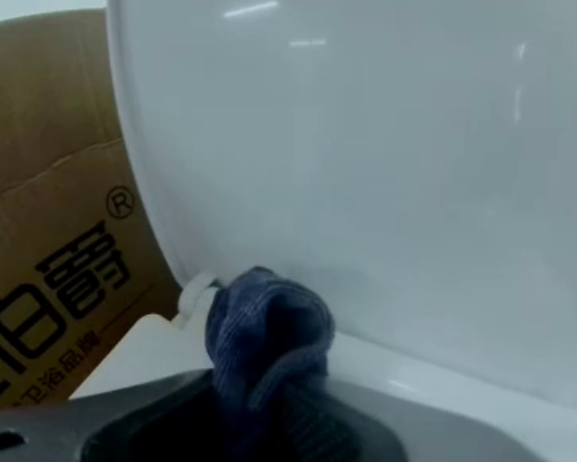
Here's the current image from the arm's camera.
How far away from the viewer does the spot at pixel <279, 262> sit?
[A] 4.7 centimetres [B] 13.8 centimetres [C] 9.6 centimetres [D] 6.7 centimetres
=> B
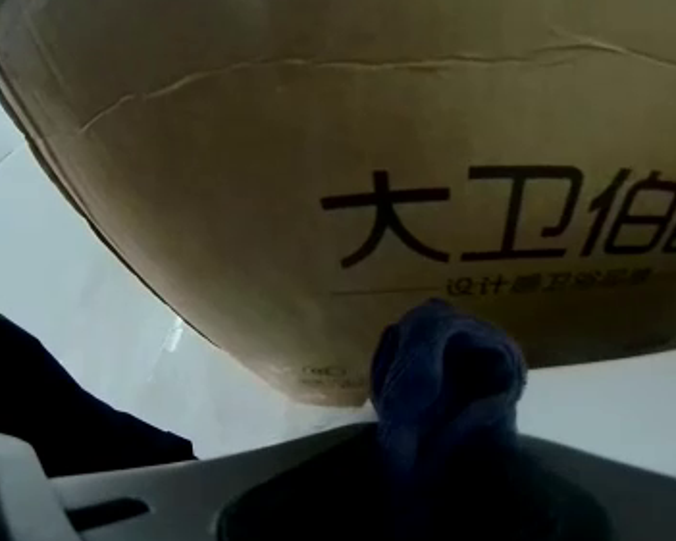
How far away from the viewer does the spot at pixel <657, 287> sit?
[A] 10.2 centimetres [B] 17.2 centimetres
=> B
